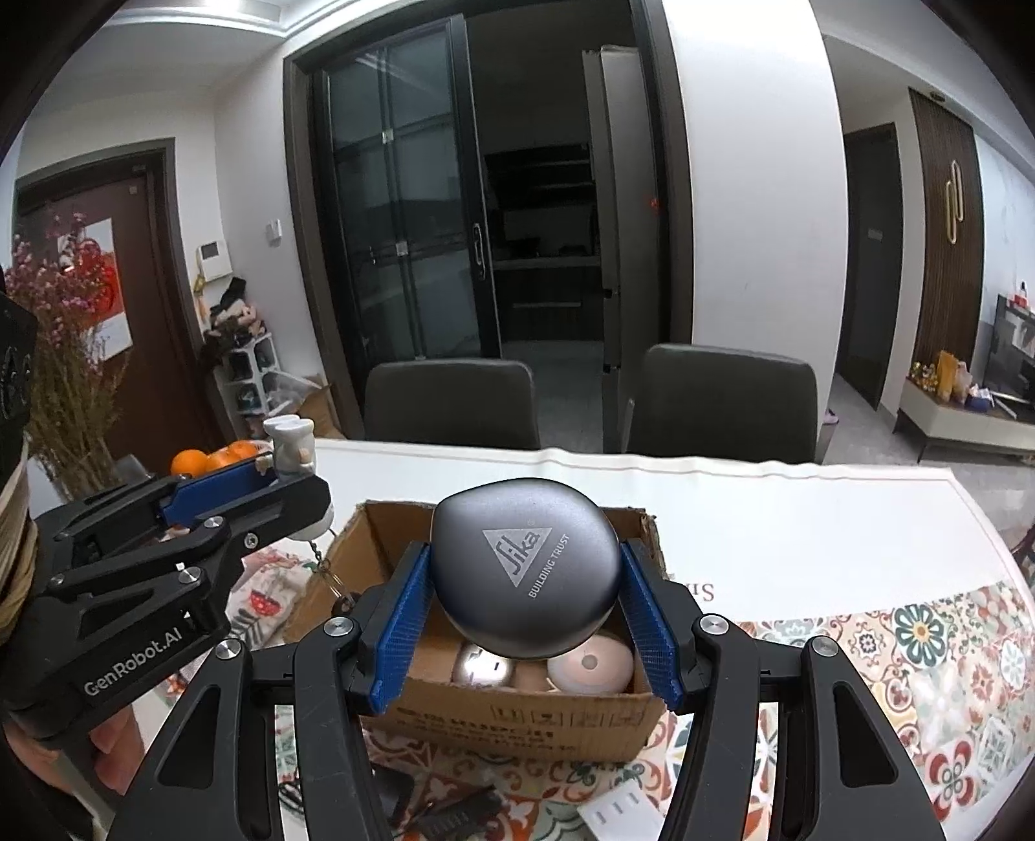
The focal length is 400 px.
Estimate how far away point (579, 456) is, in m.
0.615
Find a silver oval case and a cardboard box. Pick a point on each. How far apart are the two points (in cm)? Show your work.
Silver oval case: at (526, 559), depth ≈ 10.0 cm
Cardboard box: at (522, 719), depth ≈ 17.9 cm
Difference in the image plane ≈ 11.8 cm
Depth difference = 17.9 − 10.0 = 7.9 cm
Straight-line distance = √(difference in the image plane² + depth difference²) = √(11.8² + 7.9²) = 14.2 cm
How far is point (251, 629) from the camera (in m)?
0.318
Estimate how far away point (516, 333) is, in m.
3.336
